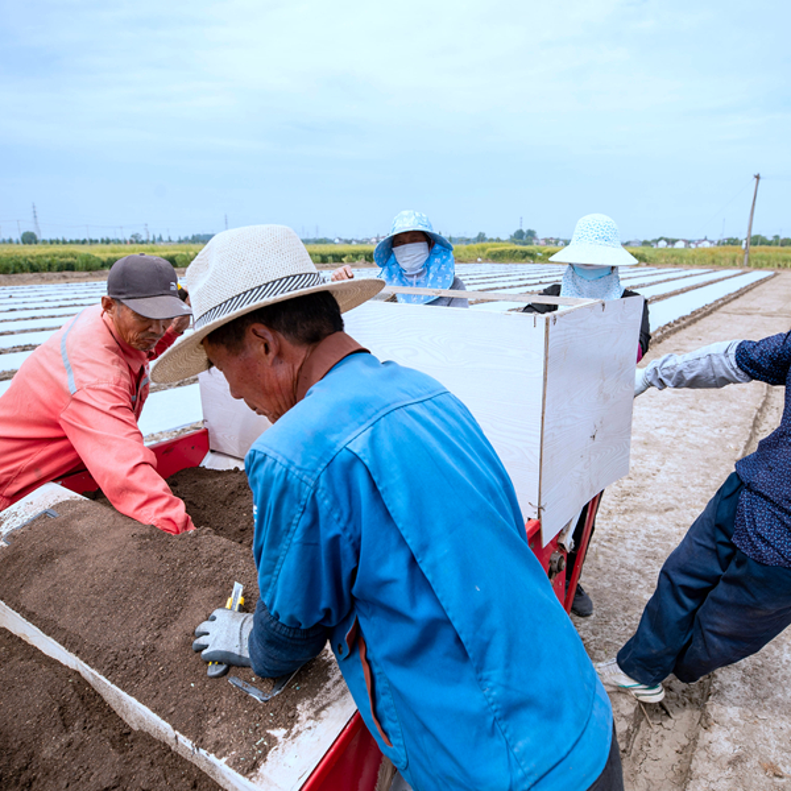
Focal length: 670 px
Input: How far off is the dark blue trousers from whoever took this picture? Answer in metres. No need to be exact. Return JSON.
Output: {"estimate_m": 1.8}
Input: How far off is point (99, 363) from whoever took this picture? Answer in metres. No need to be exact. Return JSON.
Output: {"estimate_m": 1.8}
Input: How far off is the wide-brim straw hat at (247, 289) from whoever took this picture? Answer in metres. No need to be exact. Return JSON.
Output: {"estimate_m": 1.1}
Input: How far off is point (752, 529) from whoever took this picture? Answer in metres. No need to be exact. Return JSON.
Output: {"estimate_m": 1.7}
Input: How far off is point (406, 566) from whoever took this picture? Answer in metres. No need to be exact. Return JSON.
Output: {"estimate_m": 1.0}
